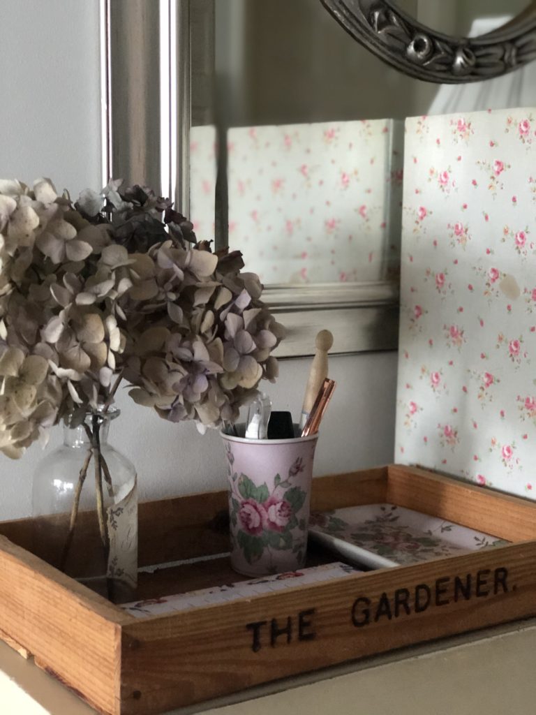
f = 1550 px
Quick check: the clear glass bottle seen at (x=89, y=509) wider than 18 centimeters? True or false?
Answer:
False
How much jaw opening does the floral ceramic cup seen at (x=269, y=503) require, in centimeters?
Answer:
6.2 centimeters
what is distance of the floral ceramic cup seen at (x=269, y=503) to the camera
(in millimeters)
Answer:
1191 millimeters
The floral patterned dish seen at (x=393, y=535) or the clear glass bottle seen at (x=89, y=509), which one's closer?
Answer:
The clear glass bottle
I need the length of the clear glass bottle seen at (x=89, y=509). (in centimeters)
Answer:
13.2 centimeters
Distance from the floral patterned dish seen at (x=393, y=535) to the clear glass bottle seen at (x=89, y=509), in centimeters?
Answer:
29.0 centimeters
